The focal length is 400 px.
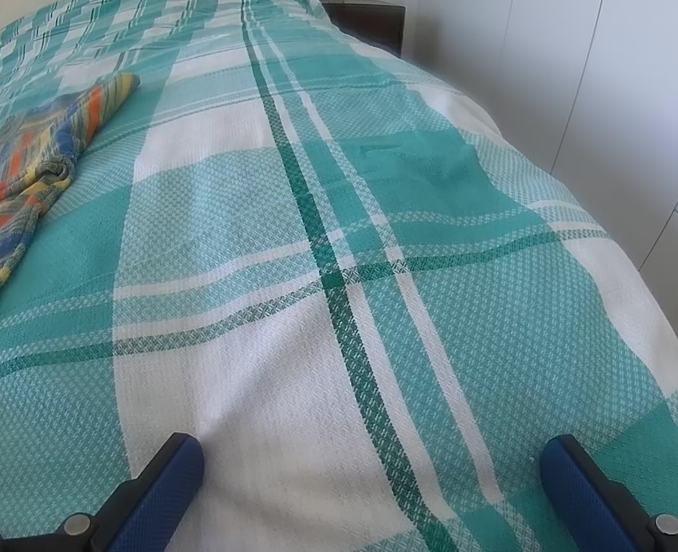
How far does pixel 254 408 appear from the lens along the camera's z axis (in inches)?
3.82

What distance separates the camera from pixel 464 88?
4.439ft

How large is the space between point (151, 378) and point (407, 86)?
0.791ft

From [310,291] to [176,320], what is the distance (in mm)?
43

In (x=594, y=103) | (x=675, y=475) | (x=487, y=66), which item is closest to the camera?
(x=675, y=475)

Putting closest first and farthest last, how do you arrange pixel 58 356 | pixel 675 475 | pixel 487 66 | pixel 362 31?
pixel 675 475 < pixel 58 356 < pixel 487 66 < pixel 362 31

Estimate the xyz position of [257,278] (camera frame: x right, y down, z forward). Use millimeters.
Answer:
(-27, 1, 128)

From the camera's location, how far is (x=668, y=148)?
0.567 meters

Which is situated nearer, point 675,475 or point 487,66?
point 675,475

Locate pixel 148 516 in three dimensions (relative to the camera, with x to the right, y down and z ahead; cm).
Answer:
(-3.9, 4.6, 6.2)

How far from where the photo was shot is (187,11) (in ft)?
3.041

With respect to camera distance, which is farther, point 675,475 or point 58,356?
point 58,356

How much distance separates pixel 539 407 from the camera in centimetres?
9.5

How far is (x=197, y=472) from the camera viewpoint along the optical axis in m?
0.084

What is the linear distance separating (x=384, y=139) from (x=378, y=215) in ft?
0.214

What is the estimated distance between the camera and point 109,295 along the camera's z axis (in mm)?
126

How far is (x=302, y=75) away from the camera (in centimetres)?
26.6

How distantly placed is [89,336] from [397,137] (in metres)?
0.168

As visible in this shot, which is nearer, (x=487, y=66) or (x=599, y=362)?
(x=599, y=362)

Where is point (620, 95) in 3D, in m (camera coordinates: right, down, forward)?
(0.615, -0.435, 0.664)

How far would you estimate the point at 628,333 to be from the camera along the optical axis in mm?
115

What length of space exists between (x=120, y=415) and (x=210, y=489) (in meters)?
0.035

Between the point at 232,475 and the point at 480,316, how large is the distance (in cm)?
8.5
